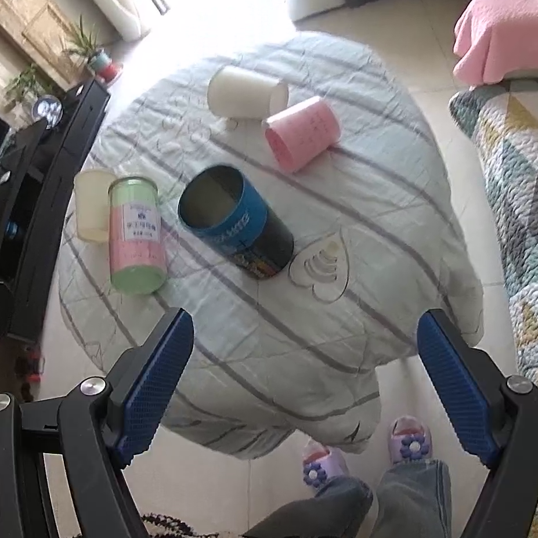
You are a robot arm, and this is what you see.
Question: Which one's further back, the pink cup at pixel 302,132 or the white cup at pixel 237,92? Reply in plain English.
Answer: The white cup.

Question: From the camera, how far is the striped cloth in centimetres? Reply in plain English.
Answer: Close to 31.6 centimetres.

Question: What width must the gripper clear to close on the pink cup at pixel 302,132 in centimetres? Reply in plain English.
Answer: That'd be about 7.8 centimetres.

